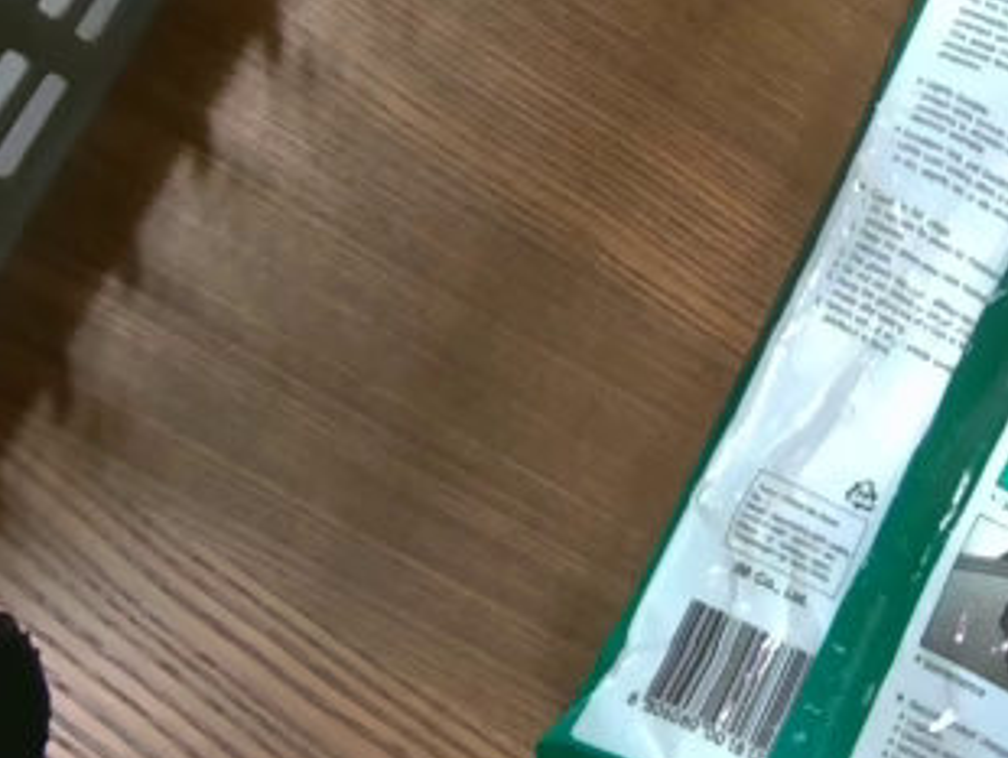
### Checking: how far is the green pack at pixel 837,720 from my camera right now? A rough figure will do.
11 in

